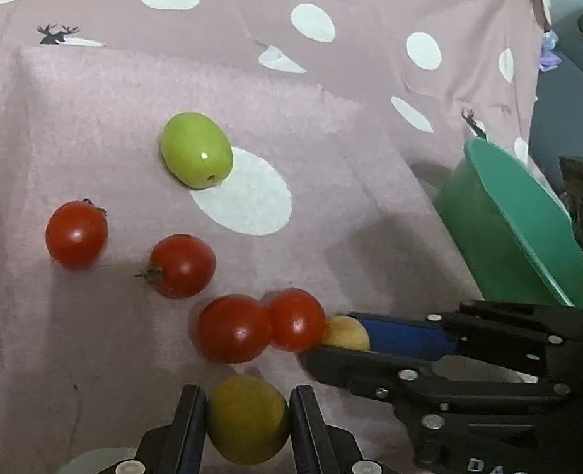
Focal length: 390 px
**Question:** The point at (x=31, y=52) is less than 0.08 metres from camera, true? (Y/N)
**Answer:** N

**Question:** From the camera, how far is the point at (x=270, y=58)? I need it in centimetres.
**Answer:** 34.5 centimetres

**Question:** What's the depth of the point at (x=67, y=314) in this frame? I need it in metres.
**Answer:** 0.135 metres

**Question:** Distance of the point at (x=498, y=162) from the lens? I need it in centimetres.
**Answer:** 33.6 centimetres

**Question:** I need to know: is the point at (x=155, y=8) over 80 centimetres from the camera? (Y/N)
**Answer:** N

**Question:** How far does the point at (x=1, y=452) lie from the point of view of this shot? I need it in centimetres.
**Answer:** 8.7 centimetres

